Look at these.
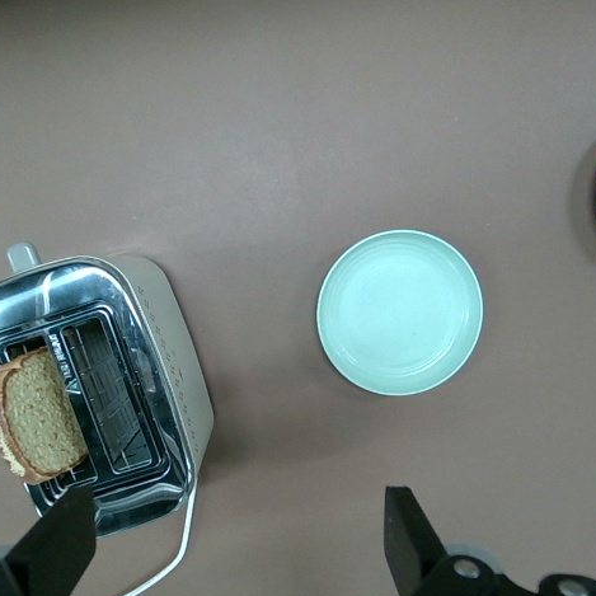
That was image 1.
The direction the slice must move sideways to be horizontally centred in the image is right.
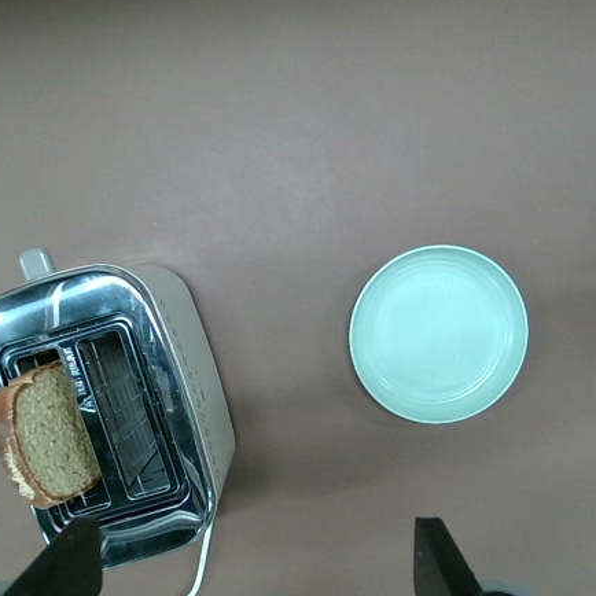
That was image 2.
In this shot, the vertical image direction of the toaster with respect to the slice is up.
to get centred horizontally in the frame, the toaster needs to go right.
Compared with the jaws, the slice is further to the left in the image.
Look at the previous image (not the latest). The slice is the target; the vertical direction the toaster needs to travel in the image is down.
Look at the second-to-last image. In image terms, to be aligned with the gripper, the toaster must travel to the right.
